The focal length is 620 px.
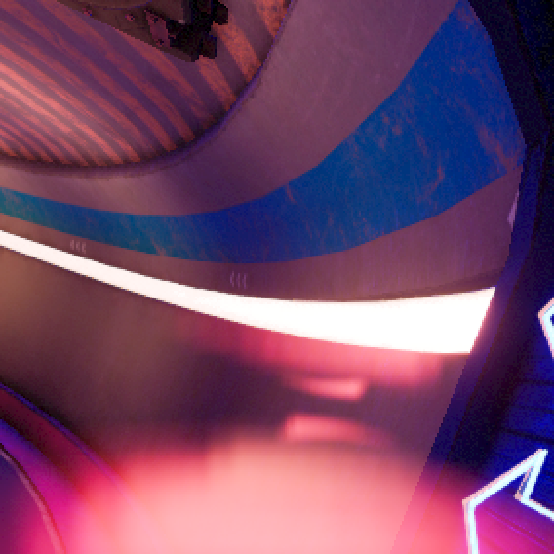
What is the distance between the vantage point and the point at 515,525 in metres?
3.32

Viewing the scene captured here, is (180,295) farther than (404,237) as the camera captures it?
Yes

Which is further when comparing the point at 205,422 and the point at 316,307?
the point at 205,422

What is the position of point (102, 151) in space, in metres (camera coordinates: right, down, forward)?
(-5.92, -4.05, 23.60)

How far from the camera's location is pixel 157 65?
14.8 m

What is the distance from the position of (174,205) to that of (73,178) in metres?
7.65

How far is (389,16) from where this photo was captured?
7077 mm

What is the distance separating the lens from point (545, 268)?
439cm

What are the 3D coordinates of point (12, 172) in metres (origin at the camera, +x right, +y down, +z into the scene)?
(-11.88, -4.34, 31.19)

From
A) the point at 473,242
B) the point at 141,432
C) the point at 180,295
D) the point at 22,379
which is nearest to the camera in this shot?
the point at 473,242

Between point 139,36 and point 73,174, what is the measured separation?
16.7m

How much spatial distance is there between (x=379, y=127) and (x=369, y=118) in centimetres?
21

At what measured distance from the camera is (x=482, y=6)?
492 centimetres

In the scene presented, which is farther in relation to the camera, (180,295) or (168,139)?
(180,295)

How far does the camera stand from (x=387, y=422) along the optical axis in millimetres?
8206

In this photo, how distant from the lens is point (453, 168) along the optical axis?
7.27 meters

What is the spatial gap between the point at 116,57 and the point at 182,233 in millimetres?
7417

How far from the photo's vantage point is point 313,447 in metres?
10.7

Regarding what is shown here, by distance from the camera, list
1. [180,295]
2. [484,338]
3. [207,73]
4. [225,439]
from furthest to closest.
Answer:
[180,295] > [225,439] > [207,73] > [484,338]

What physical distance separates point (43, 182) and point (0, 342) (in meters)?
8.83

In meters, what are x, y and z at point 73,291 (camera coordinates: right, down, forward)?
(-9.35, 0.96, 30.38)

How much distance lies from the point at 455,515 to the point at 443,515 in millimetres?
87

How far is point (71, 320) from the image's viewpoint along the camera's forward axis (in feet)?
97.1
